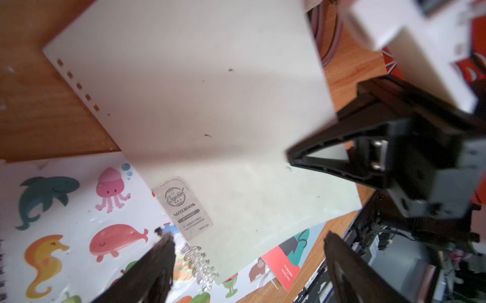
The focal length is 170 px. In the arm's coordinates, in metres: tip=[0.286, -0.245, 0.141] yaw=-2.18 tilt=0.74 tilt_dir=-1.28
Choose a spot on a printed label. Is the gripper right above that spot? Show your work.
Printed label: at (184, 207)
Spot straight below the gripper: (201, 209)
Error right in the image ≈ -0.014 m
Error up in the image ≈ 0.001 m
Image right, in the arm's axes = (cos(yaw), sin(yaw)) = (cos(-2.18), sin(-2.18)) = (-0.572, -0.820)
Image up, in the arm's axes = (-sin(yaw), cos(yaw)) = (0.820, -0.572)
Move = error right × image right + error up × image up = -0.014 × (-0.572, -0.820) + 0.001 × (0.820, -0.572) = (0.009, 0.011) m
New position = tip + move = (0.286, -0.245) + (0.009, 0.011) = (0.295, -0.234) m
Distance to move = √(0.009² + 0.011²) = 0.014 m
Lined up (within 0.02 m)? 0.014 < 0.02, so yes
